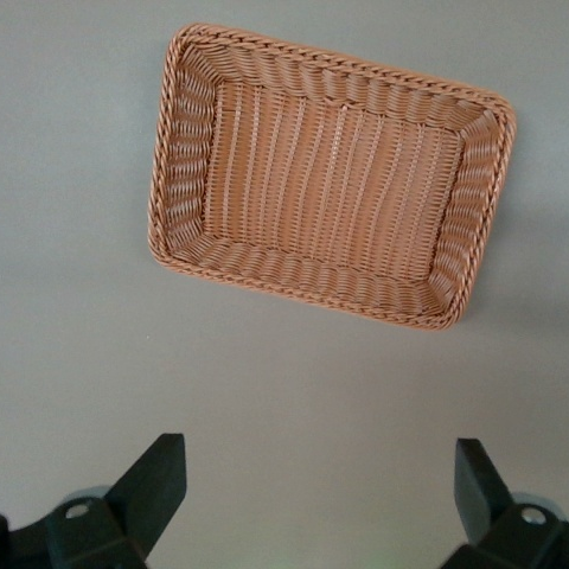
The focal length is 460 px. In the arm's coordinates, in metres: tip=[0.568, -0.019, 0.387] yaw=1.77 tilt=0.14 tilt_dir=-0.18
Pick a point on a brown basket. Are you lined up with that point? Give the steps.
Brown basket: at (324, 178)
Where the gripper would land: (357, 272)
Offset right in the image ≈ -0.035 m
Offset up in the image ≈ 0.107 m
Image right, in the arm's axes = (cos(yaw), sin(yaw)) = (cos(1.77), sin(1.77)) = (-0.198, 0.980)
Image up, in the arm's axes = (-sin(yaw), cos(yaw)) = (-0.980, -0.198)
Move = offset right × image right + offset up × image up = -0.035 × (-0.198, 0.980) + 0.107 × (-0.980, -0.198) = (-0.098, -0.055) m
Goal = tip + move = (0.568, -0.019) + (-0.098, -0.055) = (0.470, -0.074) m
Distance to move = √((-0.098)² + (-0.055)²) = 0.112 m
Lined up (within 0.02 m)? 0.112 ≥ 0.02, so no
